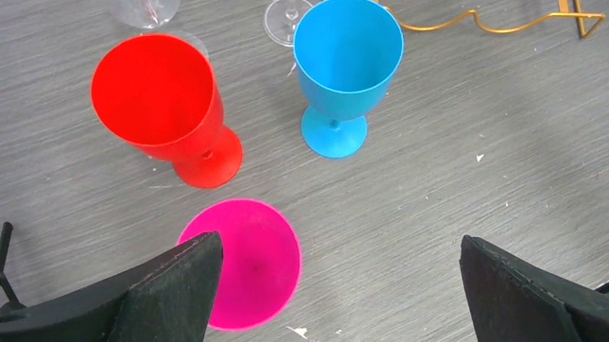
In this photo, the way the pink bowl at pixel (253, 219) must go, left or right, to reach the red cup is left.
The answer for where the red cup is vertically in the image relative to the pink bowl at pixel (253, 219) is up.
